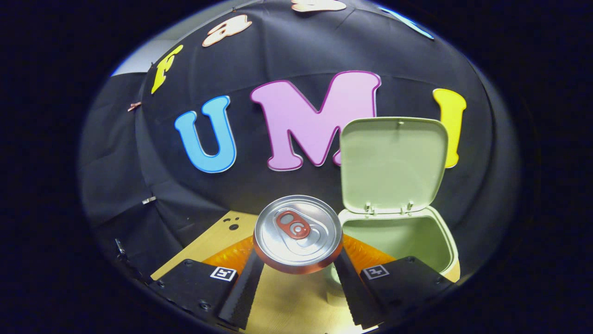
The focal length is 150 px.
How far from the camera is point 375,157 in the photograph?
0.209 metres

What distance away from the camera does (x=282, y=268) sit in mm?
71

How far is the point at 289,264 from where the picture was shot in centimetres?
6.7

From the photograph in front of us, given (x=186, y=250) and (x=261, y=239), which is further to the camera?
(x=186, y=250)

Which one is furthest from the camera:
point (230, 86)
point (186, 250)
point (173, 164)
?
point (173, 164)

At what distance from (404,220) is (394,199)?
0.065m

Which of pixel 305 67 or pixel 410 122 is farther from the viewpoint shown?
pixel 305 67

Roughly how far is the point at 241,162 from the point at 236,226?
41.5 cm

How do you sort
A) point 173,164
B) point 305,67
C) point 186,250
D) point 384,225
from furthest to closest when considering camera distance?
point 173,164 > point 186,250 > point 305,67 > point 384,225

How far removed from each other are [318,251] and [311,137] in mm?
354

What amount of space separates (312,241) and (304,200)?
0.032m

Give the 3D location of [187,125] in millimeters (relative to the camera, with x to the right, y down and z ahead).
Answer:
(-418, -200, 431)

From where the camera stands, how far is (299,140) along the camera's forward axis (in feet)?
1.327

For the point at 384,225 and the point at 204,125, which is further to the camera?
the point at 204,125

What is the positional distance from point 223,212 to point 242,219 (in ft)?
0.525

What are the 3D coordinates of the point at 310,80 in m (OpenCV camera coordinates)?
(0.035, -0.257, 0.309)

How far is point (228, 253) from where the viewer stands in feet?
0.287

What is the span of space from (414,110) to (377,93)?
0.115 metres

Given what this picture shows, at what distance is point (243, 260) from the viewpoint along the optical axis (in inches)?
3.25

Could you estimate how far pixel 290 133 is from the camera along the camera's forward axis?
40.1cm

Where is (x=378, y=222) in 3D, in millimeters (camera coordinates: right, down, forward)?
(160, 113, 248)

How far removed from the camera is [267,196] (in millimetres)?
573

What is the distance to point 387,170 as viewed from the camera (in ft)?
0.689
